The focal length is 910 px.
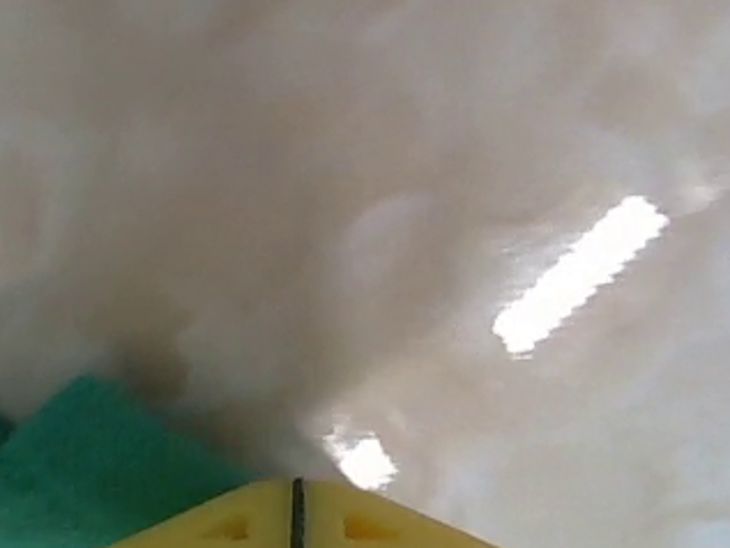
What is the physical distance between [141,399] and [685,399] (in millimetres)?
64

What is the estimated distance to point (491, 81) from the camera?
0.092 meters

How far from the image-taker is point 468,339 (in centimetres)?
10.5

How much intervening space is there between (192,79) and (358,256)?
2.6cm

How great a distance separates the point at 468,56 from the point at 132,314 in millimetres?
45

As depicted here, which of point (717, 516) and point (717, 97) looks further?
point (717, 516)

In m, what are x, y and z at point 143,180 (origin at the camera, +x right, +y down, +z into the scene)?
(-0.023, -0.010, 0.092)

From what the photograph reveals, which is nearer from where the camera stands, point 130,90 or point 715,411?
point 130,90

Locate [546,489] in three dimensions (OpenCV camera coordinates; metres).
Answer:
(0.022, 0.026, 0.116)

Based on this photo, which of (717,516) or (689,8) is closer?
(689,8)

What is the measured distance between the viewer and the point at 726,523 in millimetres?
122

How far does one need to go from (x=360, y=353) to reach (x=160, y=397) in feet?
0.076

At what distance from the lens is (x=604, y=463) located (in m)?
0.115

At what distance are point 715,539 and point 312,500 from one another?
0.207ft

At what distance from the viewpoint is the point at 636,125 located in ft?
0.317

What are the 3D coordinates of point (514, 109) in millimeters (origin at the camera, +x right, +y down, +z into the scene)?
(15, -17, 94)

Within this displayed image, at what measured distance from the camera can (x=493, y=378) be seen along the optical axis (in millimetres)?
108

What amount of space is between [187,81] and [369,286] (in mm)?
30

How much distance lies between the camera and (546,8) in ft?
0.295

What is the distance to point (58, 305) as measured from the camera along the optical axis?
0.317ft

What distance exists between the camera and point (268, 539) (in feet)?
0.260
